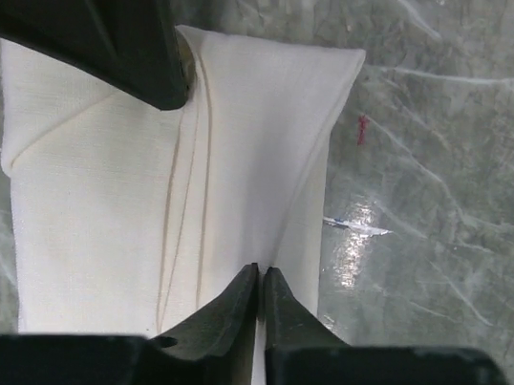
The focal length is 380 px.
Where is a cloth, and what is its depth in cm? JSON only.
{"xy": [145, 204], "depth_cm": 18.3}
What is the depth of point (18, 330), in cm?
20.0
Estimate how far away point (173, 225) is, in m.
0.187
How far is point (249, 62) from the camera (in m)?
0.173
